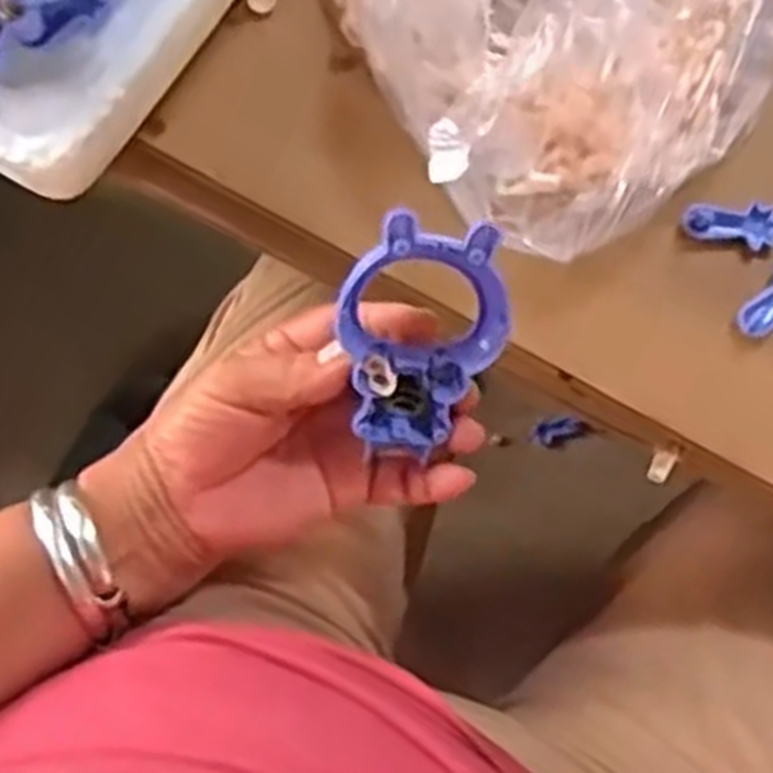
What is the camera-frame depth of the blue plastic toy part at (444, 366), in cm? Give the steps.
Opposite edges: (412, 213), (412, 457)
Physical size across the view ~ 8.7 cm
Size in pixels = 457 - 213 = 244 px
Focal length ~ 1100 px
Distance from the camera = focal length * physical size / size in pixels = 1100 * 8.7 / 244 = 39.2 cm
